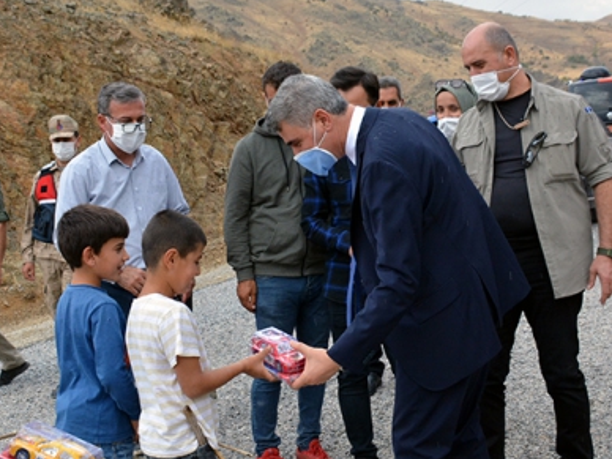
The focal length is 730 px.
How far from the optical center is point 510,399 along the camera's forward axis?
5168 mm

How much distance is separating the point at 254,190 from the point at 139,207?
0.74m

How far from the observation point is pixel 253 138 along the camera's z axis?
4324mm

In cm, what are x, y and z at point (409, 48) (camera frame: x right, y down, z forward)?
(855, -1504, 6155)

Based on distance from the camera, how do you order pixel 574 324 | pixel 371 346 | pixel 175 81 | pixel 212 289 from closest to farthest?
1. pixel 371 346
2. pixel 574 324
3. pixel 212 289
4. pixel 175 81

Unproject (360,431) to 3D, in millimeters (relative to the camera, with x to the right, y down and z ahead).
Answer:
(302, 1124, 4028)

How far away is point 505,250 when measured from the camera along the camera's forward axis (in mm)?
3151

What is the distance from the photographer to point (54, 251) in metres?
6.43

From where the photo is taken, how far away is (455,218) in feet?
9.37

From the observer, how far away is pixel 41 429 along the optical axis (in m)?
2.50

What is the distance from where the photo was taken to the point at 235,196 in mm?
4312

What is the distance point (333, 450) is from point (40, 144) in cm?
1058

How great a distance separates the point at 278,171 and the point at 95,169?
1106 mm

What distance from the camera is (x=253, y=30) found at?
54.5 m

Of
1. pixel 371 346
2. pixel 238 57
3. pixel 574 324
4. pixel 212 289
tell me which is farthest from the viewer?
pixel 238 57

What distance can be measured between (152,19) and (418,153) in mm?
17668

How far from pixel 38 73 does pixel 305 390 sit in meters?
11.8

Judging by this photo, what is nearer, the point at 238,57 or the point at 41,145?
the point at 41,145

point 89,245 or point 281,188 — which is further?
point 281,188

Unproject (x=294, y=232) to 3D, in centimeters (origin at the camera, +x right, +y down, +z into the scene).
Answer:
(-7, 2, 420)

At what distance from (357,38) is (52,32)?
48.4 m

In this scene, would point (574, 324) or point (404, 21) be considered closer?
point (574, 324)

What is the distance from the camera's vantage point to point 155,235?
2.79m
